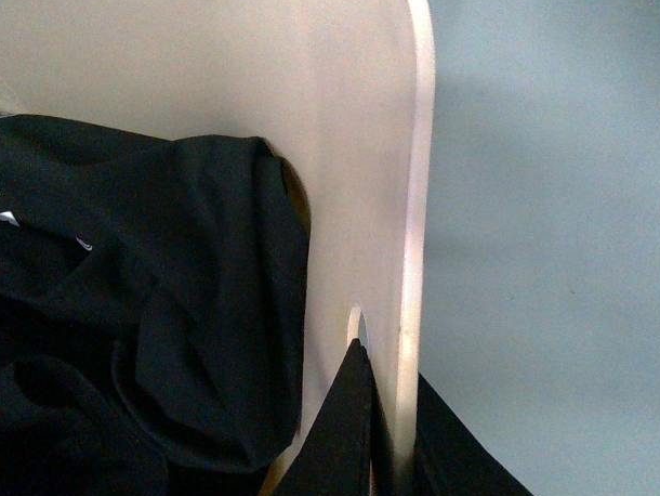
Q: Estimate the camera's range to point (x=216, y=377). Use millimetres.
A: 185
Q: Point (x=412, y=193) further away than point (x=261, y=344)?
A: Nope
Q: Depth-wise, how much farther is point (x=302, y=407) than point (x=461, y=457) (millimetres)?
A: 125
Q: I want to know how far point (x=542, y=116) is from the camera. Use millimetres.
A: 318
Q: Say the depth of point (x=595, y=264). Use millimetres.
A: 322
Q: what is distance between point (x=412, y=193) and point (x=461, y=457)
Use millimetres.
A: 41
